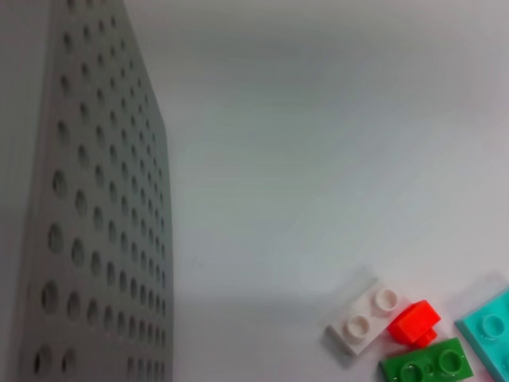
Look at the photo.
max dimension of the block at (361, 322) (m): 0.029
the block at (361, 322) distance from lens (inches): 7.5
